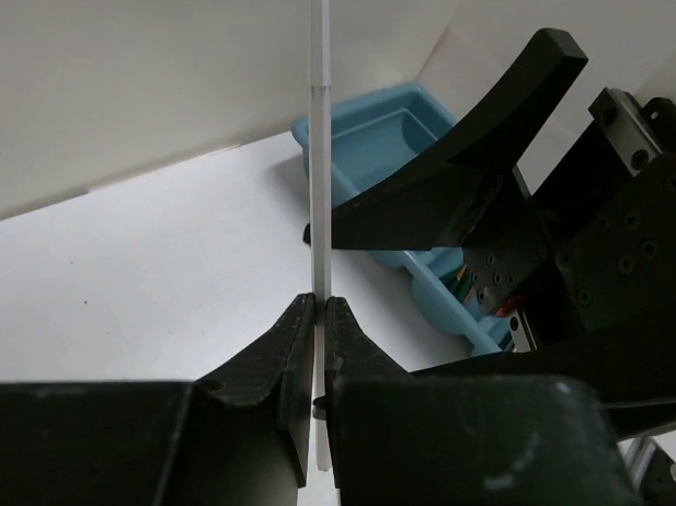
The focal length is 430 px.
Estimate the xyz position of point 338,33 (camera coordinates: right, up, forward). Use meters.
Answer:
(0.000, 0.313, 0.611)

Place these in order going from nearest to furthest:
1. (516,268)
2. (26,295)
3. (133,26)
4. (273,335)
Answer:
(273,335) < (516,268) < (133,26) < (26,295)

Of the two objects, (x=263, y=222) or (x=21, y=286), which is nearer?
(x=21, y=286)

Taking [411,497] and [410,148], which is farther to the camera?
[410,148]

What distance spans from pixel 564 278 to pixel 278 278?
438 mm

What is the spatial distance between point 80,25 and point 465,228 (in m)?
0.381

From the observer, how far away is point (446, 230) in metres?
0.196

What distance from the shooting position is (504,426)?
0.103 ft

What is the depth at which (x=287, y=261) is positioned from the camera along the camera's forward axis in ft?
1.889

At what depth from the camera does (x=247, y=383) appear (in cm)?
7.4

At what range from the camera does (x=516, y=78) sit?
0.151m

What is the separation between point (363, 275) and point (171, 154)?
31.2 centimetres

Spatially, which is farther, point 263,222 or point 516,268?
point 263,222

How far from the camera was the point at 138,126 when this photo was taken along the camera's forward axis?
50.7 cm

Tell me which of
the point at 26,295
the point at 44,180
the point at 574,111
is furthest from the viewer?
the point at 574,111

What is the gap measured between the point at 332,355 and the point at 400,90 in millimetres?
699

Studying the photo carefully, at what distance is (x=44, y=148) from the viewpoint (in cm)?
44.6

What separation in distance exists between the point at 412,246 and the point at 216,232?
0.409 meters

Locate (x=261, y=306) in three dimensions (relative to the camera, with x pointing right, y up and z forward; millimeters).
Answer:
(-95, -66, 530)

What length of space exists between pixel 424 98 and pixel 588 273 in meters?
0.656

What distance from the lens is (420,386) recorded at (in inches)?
1.32

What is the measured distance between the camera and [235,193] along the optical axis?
1.982ft

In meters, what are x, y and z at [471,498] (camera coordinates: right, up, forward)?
(0.009, -0.017, 0.028)
